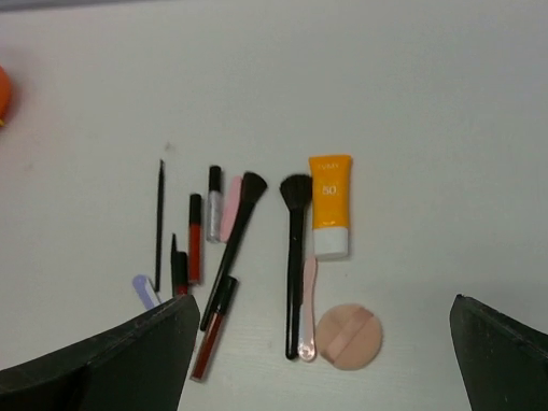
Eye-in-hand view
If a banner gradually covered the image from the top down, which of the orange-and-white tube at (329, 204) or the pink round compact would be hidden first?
The orange-and-white tube

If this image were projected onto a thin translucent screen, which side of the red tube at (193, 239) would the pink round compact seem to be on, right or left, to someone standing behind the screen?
Left

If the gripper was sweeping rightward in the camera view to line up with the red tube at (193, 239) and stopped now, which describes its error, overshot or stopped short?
Overshot

